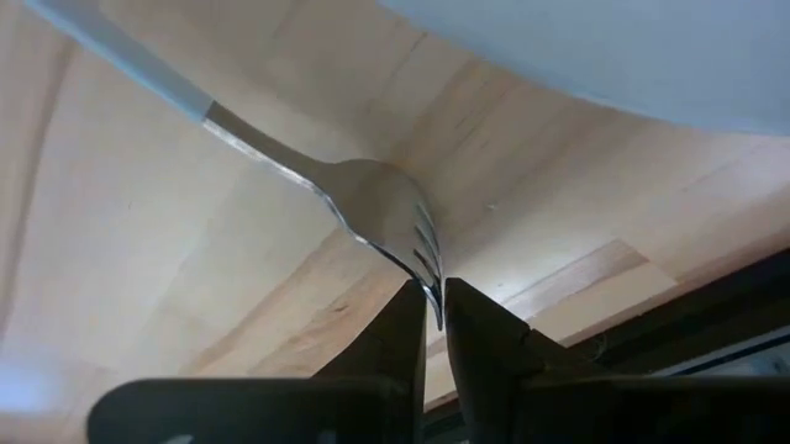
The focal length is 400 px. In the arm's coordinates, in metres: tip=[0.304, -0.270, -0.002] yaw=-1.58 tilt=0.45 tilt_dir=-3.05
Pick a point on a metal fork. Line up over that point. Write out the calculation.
Metal fork: pixel (369, 202)
Spot straight below the gripper: (429, 256)
Offset right in the picture: about -0.016 m
Offset up in the picture: about 0.030 m
Picture right, in the arm's axes = (cos(yaw), sin(yaw)) = (cos(-1.58), sin(-1.58)) = (-0.009, -1.000)
Picture up, in the arm's axes = (-sin(yaw), cos(yaw)) = (1.000, -0.009)
Move = offset right * picture right + offset up * picture up = -0.016 * (-0.009, -1.000) + 0.030 * (1.000, -0.009) = (0.030, 0.016) m
Target = tip + move = (0.304, -0.270) + (0.030, 0.016) = (0.334, -0.254) m
Length of the move = sqrt(0.030^2 + 0.016^2) = 0.034 m
Already lined up (within 0.02 m)? 0.034 >= 0.02, so no
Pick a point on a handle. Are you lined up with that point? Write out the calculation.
Handle: pixel (111, 56)
Spot straight below the gripper: (429, 256)
Offset right in the picture: about -0.059 m
Offset up in the picture: about 0.063 m
Picture right, in the arm's axes = (cos(yaw), sin(yaw)) = (cos(-1.58), sin(-1.58)) = (-0.009, -1.000)
Picture up, in the arm's axes = (-sin(yaw), cos(yaw)) = (1.000, -0.009)
Move = offset right * picture right + offset up * picture up = -0.059 * (-0.009, -1.000) + 0.063 * (1.000, -0.009) = (0.064, 0.058) m
Target = tip + move = (0.304, -0.270) + (0.064, 0.058) = (0.368, -0.212) m
Length of the move = sqrt(0.064^2 + 0.058^2) = 0.086 m
Lined up (within 0.02 m)? 0.086 >= 0.02, so no
